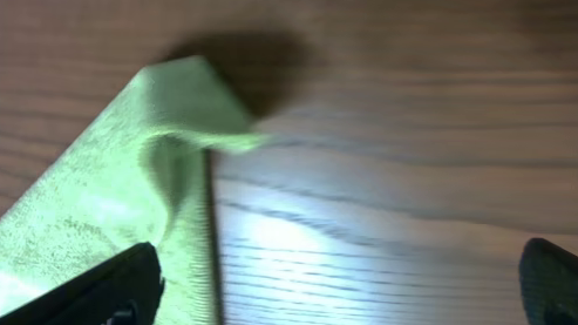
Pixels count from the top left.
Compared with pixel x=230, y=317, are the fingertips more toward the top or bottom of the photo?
The fingertips are closer to the top edge than pixel x=230, y=317.
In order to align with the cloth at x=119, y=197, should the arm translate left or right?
Easy: left.
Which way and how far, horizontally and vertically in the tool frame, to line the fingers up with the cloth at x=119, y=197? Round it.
Go 5in to the left and 2in down.
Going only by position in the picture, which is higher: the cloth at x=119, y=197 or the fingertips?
In the picture, the cloth at x=119, y=197 appears higher than the fingertips.
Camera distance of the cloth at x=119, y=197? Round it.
Roughly 8in.
